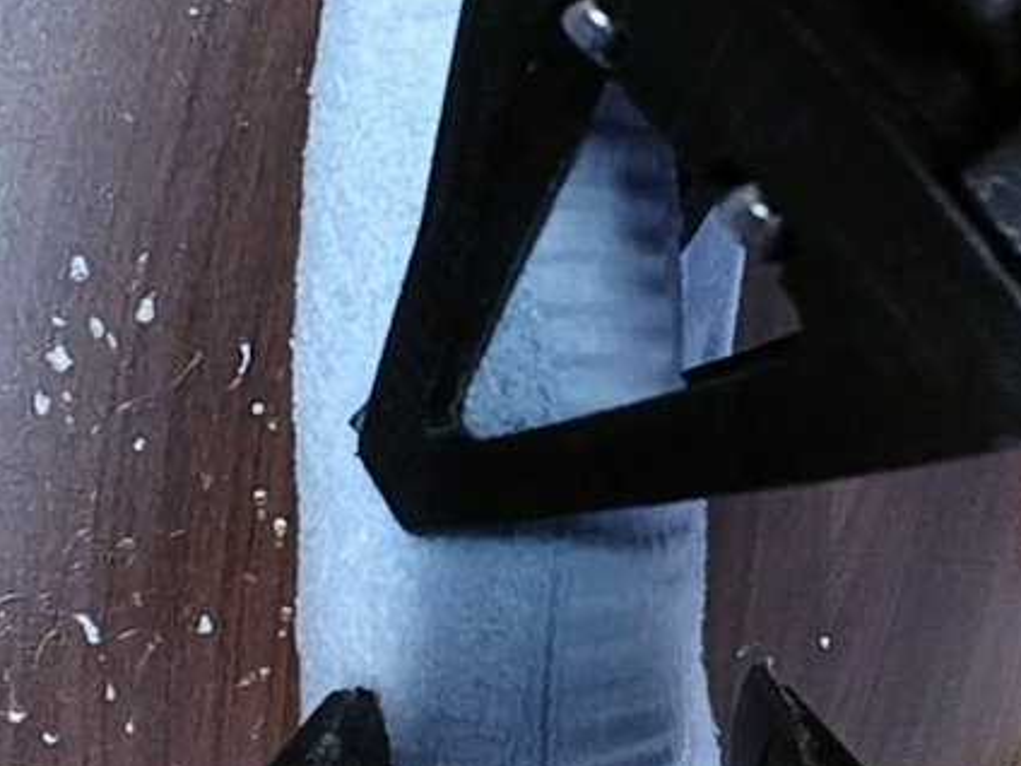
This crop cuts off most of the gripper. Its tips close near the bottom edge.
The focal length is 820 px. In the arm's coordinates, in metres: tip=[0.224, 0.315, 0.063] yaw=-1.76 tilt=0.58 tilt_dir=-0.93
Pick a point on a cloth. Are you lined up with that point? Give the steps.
Cloth: pixel (533, 658)
Spot straight below the gripper: (560, 729)
Gap right in the image ≈ -0.003 m
Gap up in the image ≈ 0.011 m
Image right, in the arm's axes = (cos(yaw), sin(yaw)) = (cos(-1.76), sin(-1.76)) = (-0.188, -0.982)
Image up, in the arm's axes = (-sin(yaw), cos(yaw)) = (0.982, -0.188)
Move = gap right · image right + gap up · image up = -0.003 · (-0.188, -0.982) + 0.011 · (0.982, -0.188) = (0.011, 0.001) m
Target = tip + move = (0.224, 0.315) + (0.011, 0.001) = (0.235, 0.316) m
Length of the move = √(0.011² + 0.001²) = 0.011 m
Lined up (within 0.02 m)? 0.011 < 0.02, so yes
